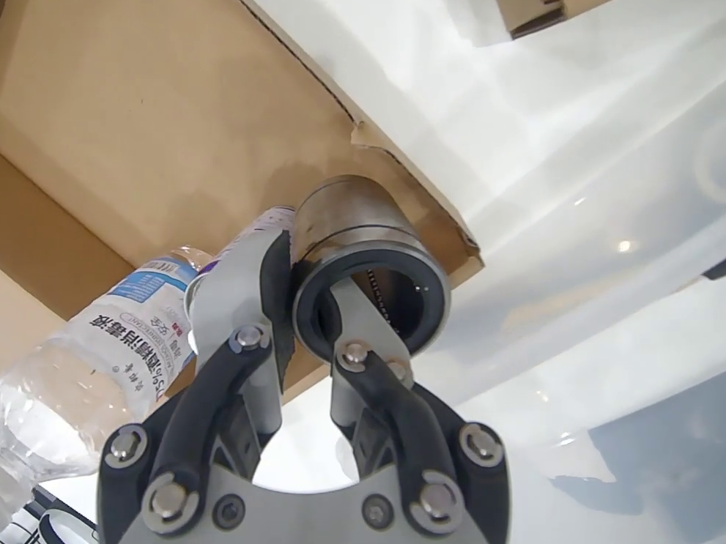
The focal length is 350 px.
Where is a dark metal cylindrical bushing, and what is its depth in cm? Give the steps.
Position in the image: (352, 230)
Edge pixels: (293, 268), (441, 268)
Apparent span = 441 - 293 = 148 px
Actual span ≈ 5.1 cm
Distance = focal length × actual span / apparent span = 350 × 5.1 / 148 = 12.1 cm
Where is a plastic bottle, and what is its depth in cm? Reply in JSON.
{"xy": [97, 375], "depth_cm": 15.4}
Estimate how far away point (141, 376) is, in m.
0.170
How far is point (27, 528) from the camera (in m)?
2.788
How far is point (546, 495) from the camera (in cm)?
27.1
